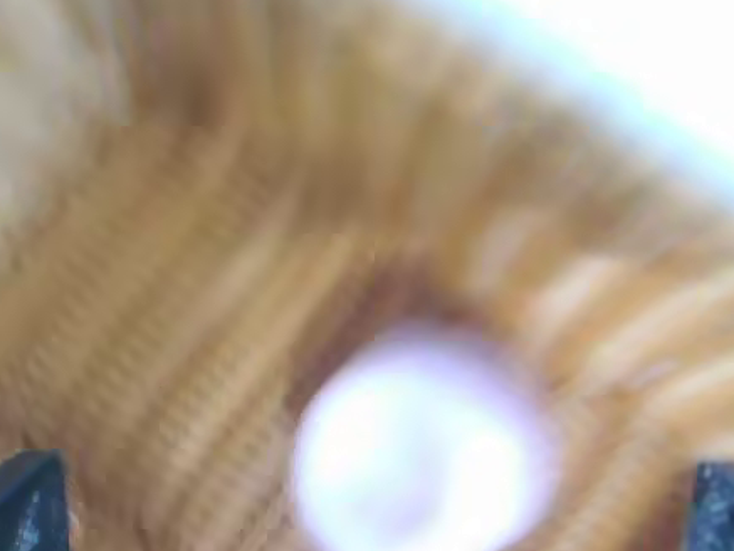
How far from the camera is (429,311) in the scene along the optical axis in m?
0.266

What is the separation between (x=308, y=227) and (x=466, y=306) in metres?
0.055

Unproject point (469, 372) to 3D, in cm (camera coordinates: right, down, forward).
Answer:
(3.1, 3.0, 26.2)

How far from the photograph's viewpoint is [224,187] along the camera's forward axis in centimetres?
27.4

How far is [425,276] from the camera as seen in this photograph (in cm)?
26.7

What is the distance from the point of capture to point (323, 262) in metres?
0.270

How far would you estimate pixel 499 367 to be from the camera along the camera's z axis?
10.36 inches

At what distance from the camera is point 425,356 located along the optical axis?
0.864 ft

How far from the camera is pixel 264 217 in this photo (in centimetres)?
27.2

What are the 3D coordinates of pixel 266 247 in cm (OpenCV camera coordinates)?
(-3.2, -0.9, 27.1)

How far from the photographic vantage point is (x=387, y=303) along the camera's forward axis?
0.267 meters

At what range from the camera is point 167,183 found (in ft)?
0.903

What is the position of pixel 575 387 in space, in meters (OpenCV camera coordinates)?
(0.064, 0.034, 0.262)
